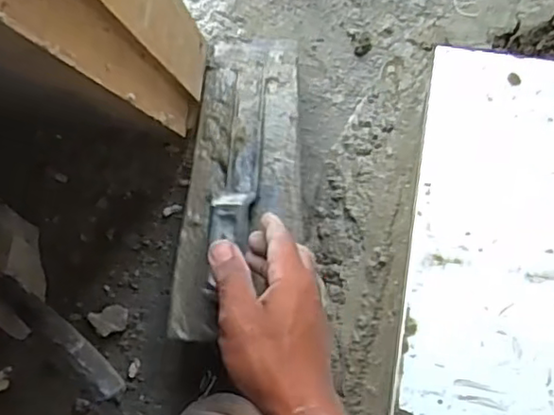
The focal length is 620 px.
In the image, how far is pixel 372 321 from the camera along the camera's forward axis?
0.630 metres

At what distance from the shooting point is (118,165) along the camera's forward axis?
2.216ft

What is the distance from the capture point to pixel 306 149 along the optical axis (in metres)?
0.670

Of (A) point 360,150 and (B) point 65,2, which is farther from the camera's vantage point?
(A) point 360,150

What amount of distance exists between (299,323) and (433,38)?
1.229 ft

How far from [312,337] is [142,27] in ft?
0.741

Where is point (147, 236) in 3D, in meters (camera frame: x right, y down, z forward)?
(-0.135, 0.032, 0.672)

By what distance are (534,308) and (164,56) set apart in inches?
16.81

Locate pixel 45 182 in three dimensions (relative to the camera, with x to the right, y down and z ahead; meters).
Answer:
(-0.239, -0.025, 0.681)

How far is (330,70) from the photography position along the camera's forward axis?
669 millimetres

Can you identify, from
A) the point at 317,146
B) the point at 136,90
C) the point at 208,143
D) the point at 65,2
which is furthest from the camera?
the point at 317,146

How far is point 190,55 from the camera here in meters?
0.560

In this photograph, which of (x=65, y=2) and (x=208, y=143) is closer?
(x=65, y=2)

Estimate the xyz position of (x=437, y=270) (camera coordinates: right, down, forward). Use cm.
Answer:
(16.4, 6.5, 61.8)

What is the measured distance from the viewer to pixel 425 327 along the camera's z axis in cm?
61.7

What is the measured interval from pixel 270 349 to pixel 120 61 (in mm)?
203

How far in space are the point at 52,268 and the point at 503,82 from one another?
0.504 m

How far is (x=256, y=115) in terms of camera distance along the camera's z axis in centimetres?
60.6

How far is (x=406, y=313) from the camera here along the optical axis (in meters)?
0.621

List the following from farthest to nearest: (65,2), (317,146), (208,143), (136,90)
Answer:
(317,146) > (208,143) > (136,90) > (65,2)

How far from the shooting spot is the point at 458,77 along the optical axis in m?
0.615

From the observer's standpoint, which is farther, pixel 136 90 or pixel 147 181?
pixel 147 181

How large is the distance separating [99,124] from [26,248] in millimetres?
146
